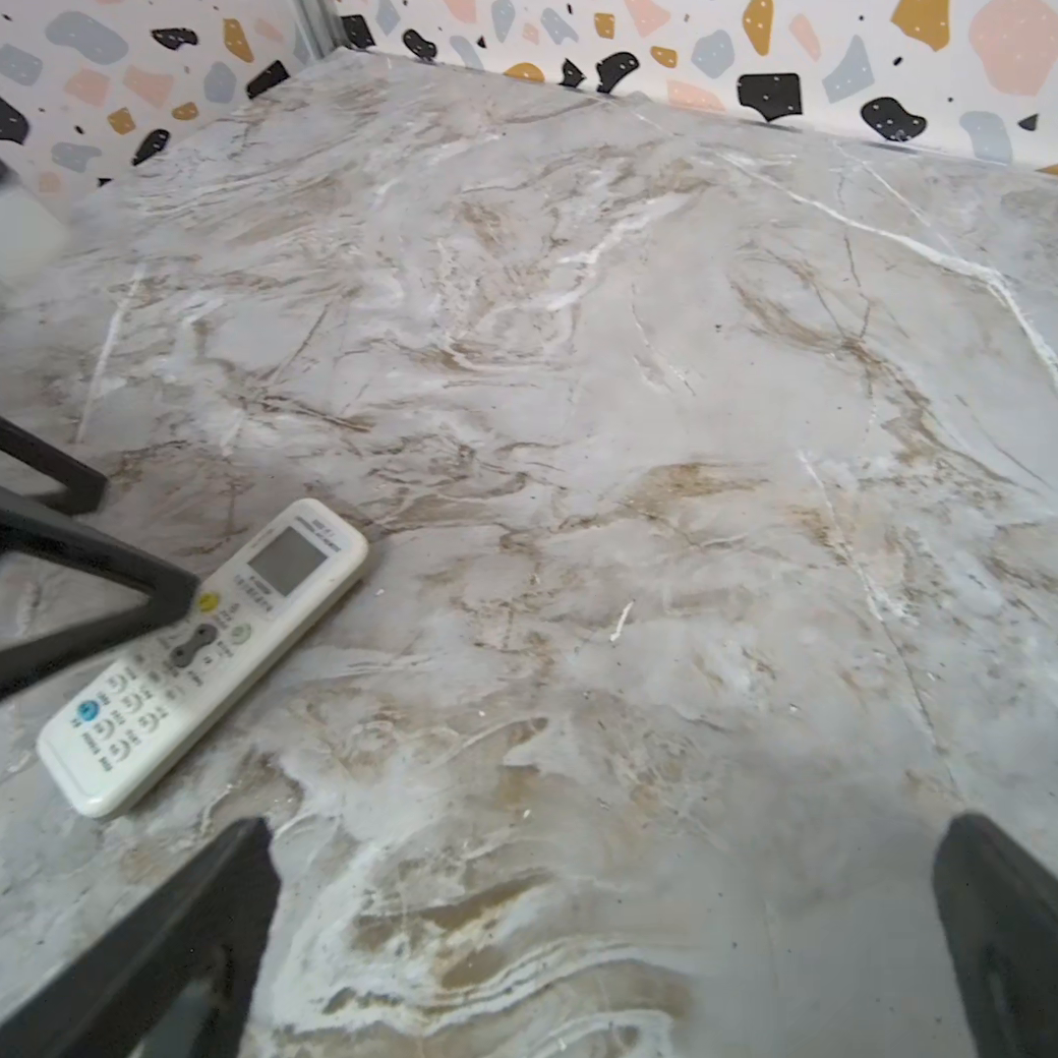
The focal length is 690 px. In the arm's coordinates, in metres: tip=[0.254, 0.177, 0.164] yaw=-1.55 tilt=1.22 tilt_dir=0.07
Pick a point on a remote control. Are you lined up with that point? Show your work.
Remote control: at (209, 649)
Where the gripper would land if it went straight down: (663, 1009)
Offset right in the image ≈ -0.175 m
Offset up in the image ≈ 0.111 m
Image right, in the arm's axes = (cos(yaw), sin(yaw)) = (cos(-1.55), sin(-1.55)) = (0.021, -1.000)
Image up, in the arm's axes = (-sin(yaw), cos(yaw)) = (1.000, 0.021)
Move = offset right · image right + offset up · image up = -0.175 · (0.021, -1.000) + 0.111 · (1.000, 0.021) = (0.107, 0.177) m
Goal = tip + move = (0.254, 0.177) + (0.107, 0.177) = (0.361, 0.354) m
Distance to move = √(0.107² + 0.177²) = 0.207 m
Lined up (within 0.02 m)? 0.207 ≥ 0.02, so no
